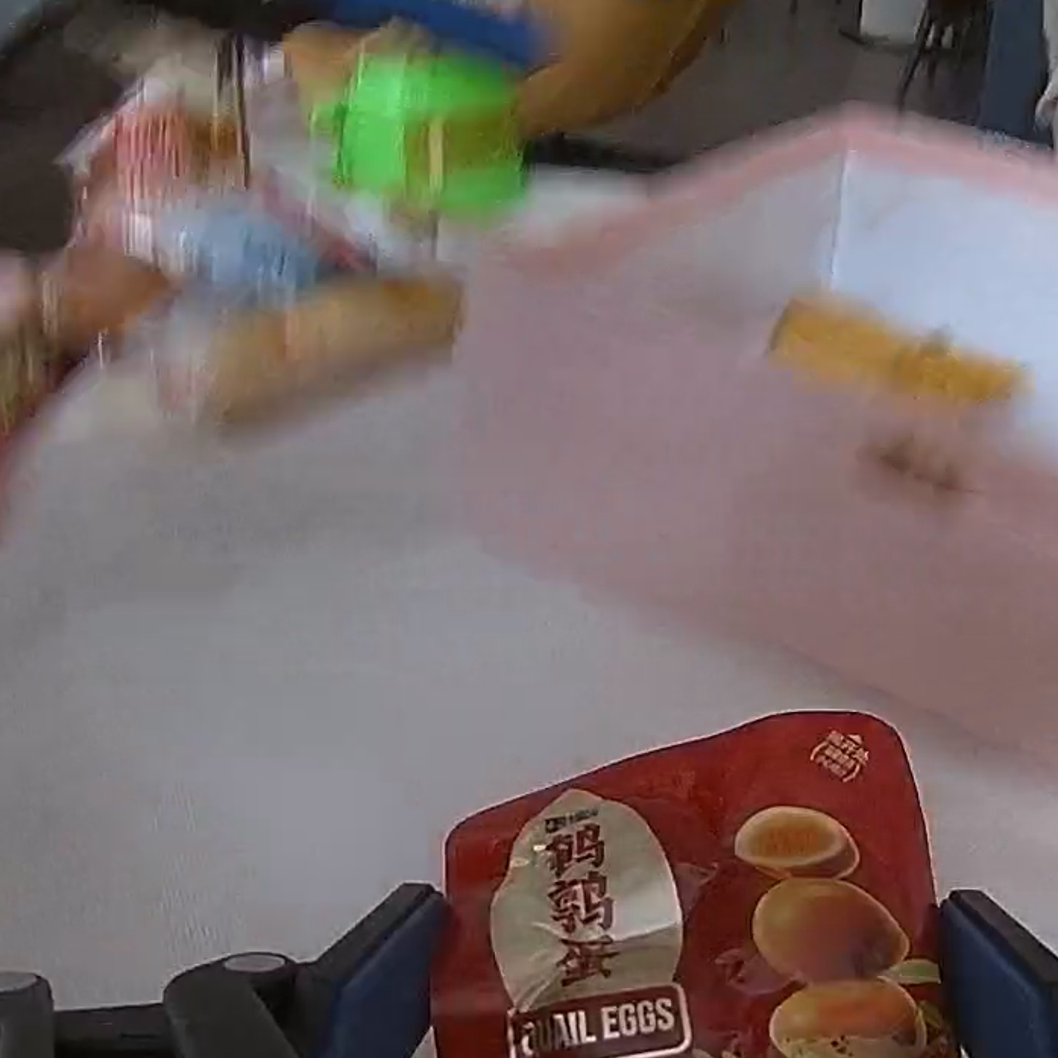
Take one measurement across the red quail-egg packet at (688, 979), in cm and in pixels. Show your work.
Real span ≈ 5.7 cm
Endpoints: (432, 1023), (936, 937)
Span in the image = √((936 − 432)² + (1023 − 937)²) = 511 px
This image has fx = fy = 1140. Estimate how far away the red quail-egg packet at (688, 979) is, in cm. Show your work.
Depth = focal length × real span ÷ span in the image = 1140 × 5.7 ÷ 511 = 12.7 cm
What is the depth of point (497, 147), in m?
0.453
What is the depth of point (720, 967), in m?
0.119
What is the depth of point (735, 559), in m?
0.242
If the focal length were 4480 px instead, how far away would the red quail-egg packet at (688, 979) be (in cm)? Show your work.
Depth = focal length × real span ÷ span in the image = 4480 × 5.7 ÷ 511 = 50.0 cm
